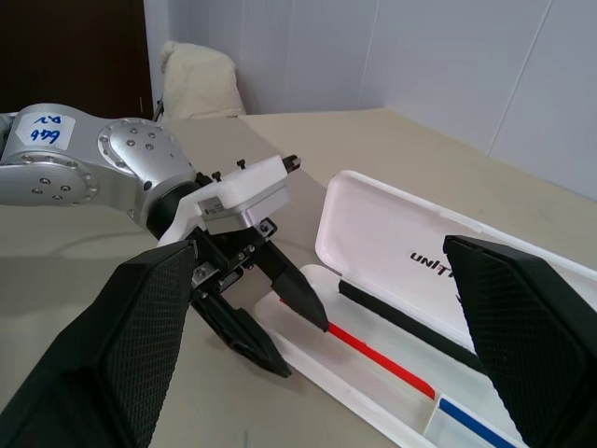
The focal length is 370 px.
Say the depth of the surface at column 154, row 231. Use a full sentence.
From the lens, the surface at column 154, row 231 is about 260 mm away.

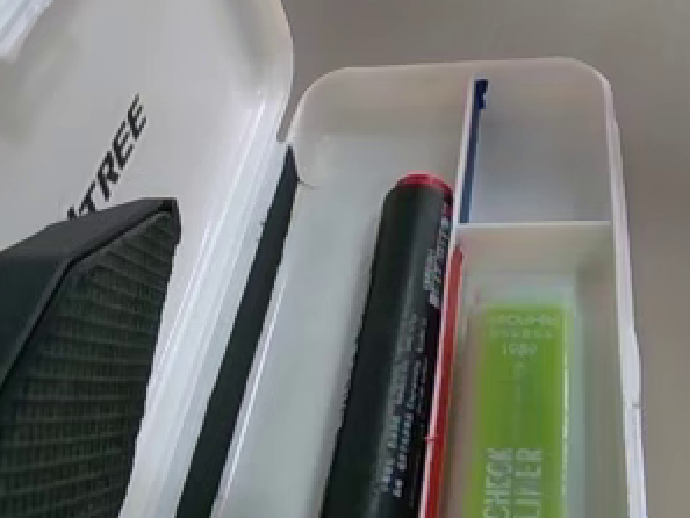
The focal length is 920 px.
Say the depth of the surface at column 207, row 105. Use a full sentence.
From the lens, the surface at column 207, row 105 is about 203 mm away.

